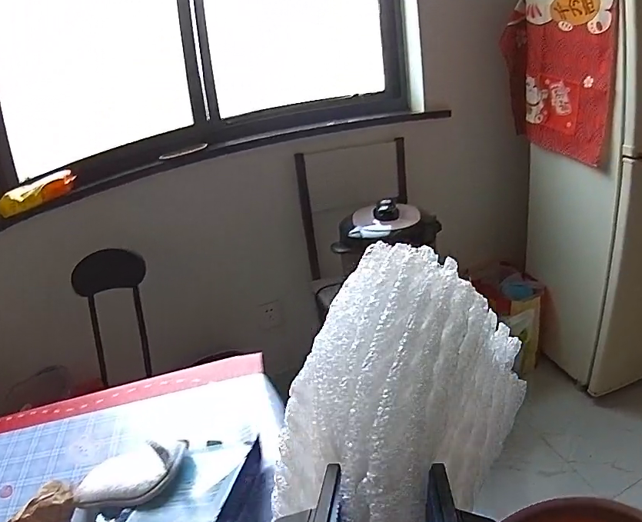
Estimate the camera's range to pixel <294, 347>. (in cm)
That's 170.3 cm.
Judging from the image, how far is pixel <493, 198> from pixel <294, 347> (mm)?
Just about 935 mm.
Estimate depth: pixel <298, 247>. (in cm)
Roughly 157.9 cm.
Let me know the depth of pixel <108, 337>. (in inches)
Roughly 56.8 in.
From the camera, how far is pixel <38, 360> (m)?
About 1.380 m from the camera.
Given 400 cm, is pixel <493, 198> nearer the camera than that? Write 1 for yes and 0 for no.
1
